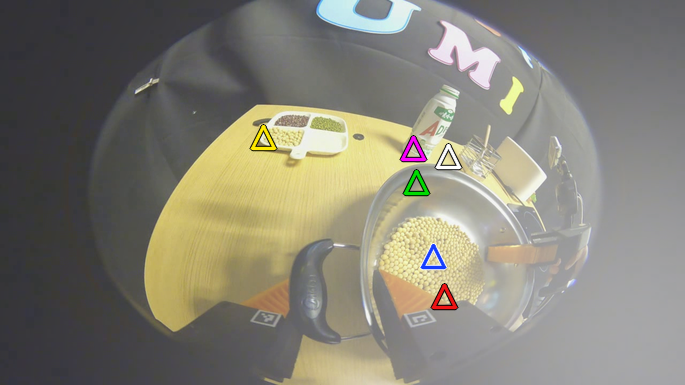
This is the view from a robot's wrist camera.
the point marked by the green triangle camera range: 172 millimeters
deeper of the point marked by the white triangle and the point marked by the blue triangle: the point marked by the white triangle
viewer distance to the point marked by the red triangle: 136 millimeters
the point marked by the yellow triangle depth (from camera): 260 millimeters
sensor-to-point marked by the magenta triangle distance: 331 millimeters
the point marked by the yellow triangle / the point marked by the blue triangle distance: 331 millimeters
